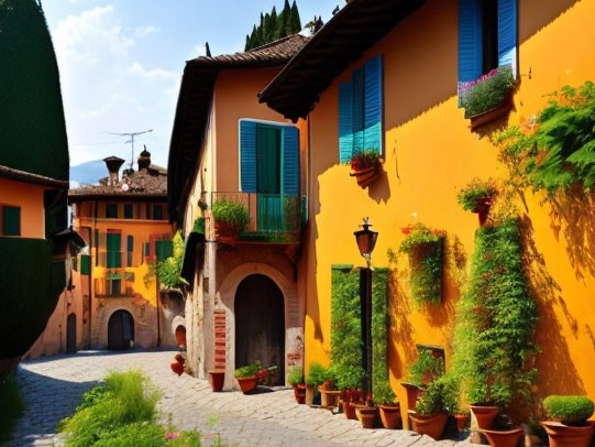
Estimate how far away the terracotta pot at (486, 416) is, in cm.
803.1
